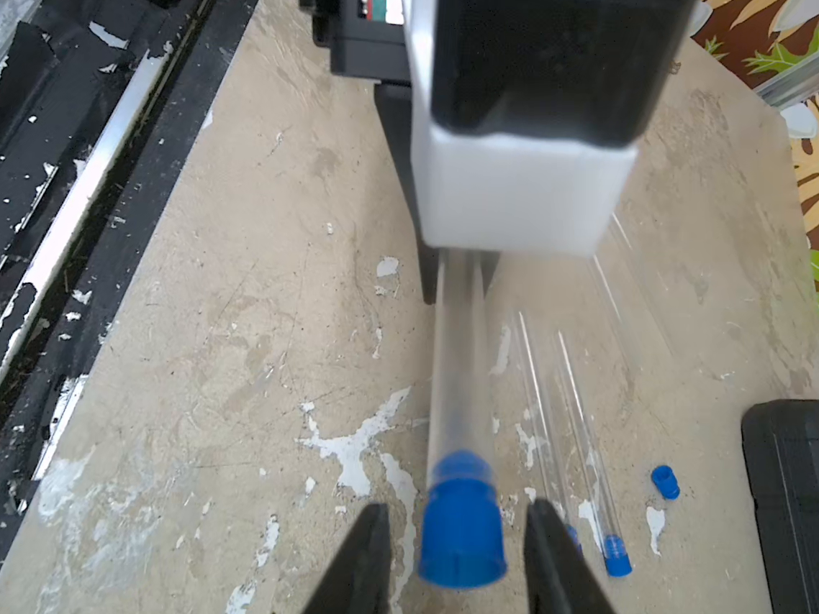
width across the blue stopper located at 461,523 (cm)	1.5
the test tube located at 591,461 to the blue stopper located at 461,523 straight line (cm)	29.4
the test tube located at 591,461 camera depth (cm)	35.4
